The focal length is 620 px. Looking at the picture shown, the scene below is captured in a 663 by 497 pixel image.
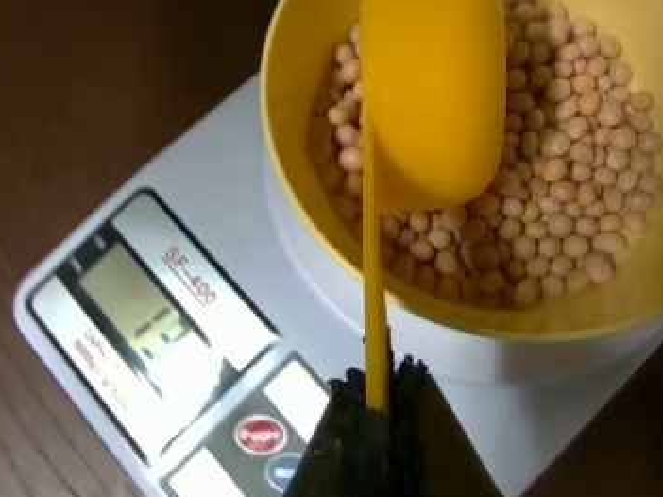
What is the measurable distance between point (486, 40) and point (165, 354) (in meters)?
0.132

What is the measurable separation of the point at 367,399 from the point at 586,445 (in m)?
0.137

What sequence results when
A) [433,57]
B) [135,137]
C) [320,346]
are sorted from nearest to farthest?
[433,57] → [320,346] → [135,137]

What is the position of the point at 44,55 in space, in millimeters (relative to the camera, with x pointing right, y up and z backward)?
(-112, 76, -242)

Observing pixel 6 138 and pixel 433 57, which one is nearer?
pixel 433 57

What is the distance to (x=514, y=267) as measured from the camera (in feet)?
0.534

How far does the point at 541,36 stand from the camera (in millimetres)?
172

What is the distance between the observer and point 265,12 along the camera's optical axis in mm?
239

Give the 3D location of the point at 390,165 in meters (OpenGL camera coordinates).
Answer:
(0.012, 0.017, -0.127)

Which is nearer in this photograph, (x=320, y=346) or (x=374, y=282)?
(x=374, y=282)

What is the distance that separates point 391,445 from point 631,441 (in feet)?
0.485

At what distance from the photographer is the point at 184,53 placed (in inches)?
9.36

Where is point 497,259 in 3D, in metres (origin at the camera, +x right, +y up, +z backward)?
(0.045, -0.003, -0.162)

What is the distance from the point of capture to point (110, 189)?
227 millimetres

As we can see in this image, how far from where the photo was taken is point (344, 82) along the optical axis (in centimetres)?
16.6

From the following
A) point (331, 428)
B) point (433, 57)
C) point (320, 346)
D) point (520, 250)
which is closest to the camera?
point (331, 428)

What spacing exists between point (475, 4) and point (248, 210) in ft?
0.327

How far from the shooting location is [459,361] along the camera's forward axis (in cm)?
17.4

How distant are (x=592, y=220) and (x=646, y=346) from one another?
4.4 cm

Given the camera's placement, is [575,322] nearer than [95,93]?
Yes

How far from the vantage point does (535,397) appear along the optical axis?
0.177 metres

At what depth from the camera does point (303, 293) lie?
18.8cm

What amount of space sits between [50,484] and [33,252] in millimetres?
78
